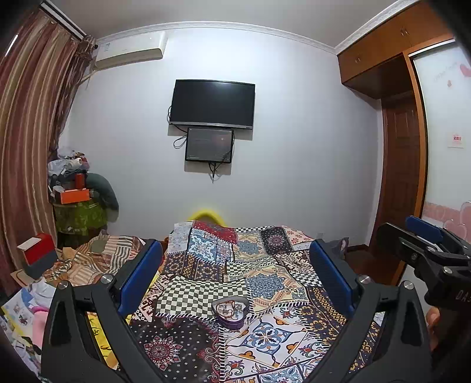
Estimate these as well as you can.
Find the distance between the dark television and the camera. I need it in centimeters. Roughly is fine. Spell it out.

One hundred forty-two centimetres.

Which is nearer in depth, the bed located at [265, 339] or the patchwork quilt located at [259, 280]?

The bed.

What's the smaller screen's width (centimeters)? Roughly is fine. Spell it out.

Thirty-nine centimetres.

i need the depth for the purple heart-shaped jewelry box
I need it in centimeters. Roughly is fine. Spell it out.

Thirty-eight centimetres.

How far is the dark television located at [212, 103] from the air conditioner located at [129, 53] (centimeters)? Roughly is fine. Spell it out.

One hundred nine centimetres.

